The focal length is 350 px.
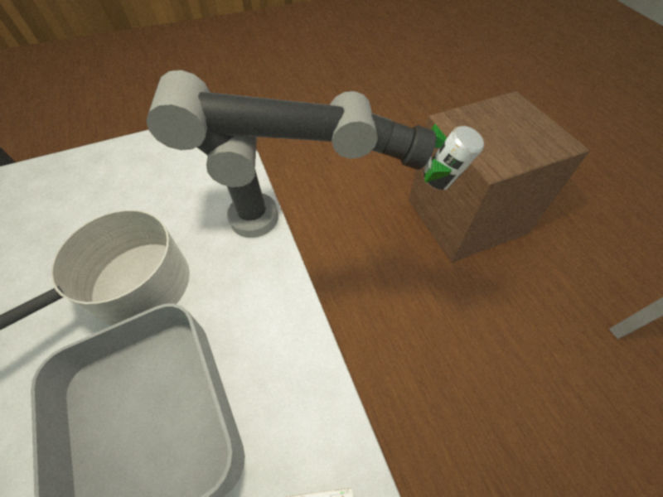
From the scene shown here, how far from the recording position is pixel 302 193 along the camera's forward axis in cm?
171.9

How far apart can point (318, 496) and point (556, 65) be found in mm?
2821

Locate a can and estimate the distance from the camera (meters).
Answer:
(457, 154), 0.655 meters

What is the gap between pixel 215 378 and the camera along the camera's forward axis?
0.569m

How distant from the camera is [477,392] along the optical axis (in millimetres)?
1188

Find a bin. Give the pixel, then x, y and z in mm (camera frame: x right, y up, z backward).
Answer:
(135,413), at (-323, -273, -580)

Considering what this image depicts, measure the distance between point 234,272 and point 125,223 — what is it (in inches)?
9.36

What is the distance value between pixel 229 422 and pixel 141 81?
249.9 centimetres

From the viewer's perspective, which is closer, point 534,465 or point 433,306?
point 534,465

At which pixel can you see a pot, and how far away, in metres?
(113, 269), 0.737 metres

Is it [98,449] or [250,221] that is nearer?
[98,449]

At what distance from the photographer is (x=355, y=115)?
62.6cm

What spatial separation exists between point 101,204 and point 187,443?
0.604 m

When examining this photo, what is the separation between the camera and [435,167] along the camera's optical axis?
0.662 meters

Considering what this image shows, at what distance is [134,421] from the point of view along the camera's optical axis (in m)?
0.574

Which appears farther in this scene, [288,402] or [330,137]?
[330,137]

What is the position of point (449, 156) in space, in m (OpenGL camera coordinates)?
(0.224, 0.175, -0.667)

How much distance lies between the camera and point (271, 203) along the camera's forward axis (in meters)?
0.788

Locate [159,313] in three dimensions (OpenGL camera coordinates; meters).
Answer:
(-0.301, -0.114, -0.616)

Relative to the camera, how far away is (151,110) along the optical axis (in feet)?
1.690
